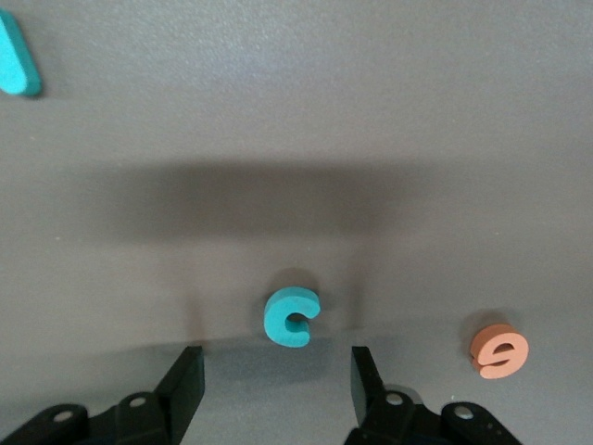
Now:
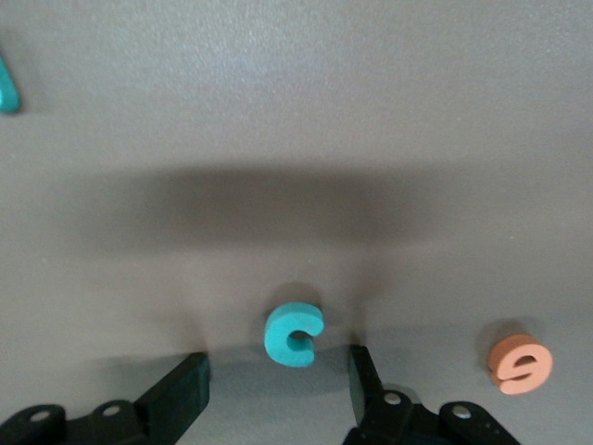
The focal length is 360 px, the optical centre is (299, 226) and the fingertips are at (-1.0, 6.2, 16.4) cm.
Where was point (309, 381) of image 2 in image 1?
[303, 361]
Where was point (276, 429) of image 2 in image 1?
[270, 406]
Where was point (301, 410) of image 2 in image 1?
[295, 388]
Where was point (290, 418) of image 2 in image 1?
[284, 396]
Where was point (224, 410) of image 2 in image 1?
[222, 386]
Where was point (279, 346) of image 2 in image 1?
[277, 327]
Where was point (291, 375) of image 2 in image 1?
[287, 355]
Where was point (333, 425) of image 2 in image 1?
[324, 403]
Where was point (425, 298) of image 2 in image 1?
[415, 288]
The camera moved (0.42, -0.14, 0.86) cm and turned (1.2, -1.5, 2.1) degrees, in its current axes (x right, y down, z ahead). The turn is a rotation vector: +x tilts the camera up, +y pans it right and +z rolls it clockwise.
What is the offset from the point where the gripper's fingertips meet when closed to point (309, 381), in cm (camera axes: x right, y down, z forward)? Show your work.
In image 1: (303, 361)
Lens distortion: small
With the camera's turn undone = (303, 361) rotated by (-1.2, 1.5, -2.1) degrees = (318, 369)
Parallax in y = 369 - 381 = -12 px
Pixels from centre = 369 - 226 = 143 px
Depth = (focal length · move down - pixels from centre · move ahead) / parallax = (360 · (-0.14) - 143 · 0.86) / (-12) = (-50.4 - 122.98) / (-12) = -173.38 / (-12) = 14.4 cm
Right of the camera = (x - centre x) · depth / focal length = (309 - 299) · 14.4 / 360 = 0.4 cm
Down from the camera = (y - centre y) · depth / focal length = (381 - 226) · 14.4 / 360 = 6.2 cm
From the fingertips = (right, down, depth) - fingertips = (0.4, 6.2, 14.4) - (-1.0, 6.2, 16.4) = (1.4, 0.0, -2.0) cm
Would the fingertips close on that exact spot? yes
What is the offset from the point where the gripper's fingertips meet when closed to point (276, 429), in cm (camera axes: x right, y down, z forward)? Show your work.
In image 1: (270, 406)
Lens distortion: small
With the camera's turn undone = (270, 406) rotated by (-1.2, 1.5, -2.1) degrees = (286, 416)
Parallax in y = 416 - 429 = -13 px
Pixels from centre = 416 - 226 = 190 px
Depth = (focal length · move down - pixels from centre · move ahead) / parallax = (360 · (-0.14) - 190 · 0.86) / (-13) = (-50.4 - 163.4) / (-13) = -213.8 / (-13) = 16.4 cm
Right of the camera = (x - centre x) · depth / focal length = (276 - 299) · 16.4 / 360 = -1.0 cm
Down from the camera = (y - centre y) · depth / focal length = (429 - 226) · 16.4 / 360 = 9.2 cm
From the fingertips = (right, down, depth) - fingertips = (-1.0, 9.2, 16.4) - (-1.0, 6.2, 16.4) = (0.0, 3.0, 0.0) cm
Would the fingertips close on that exact spot? no
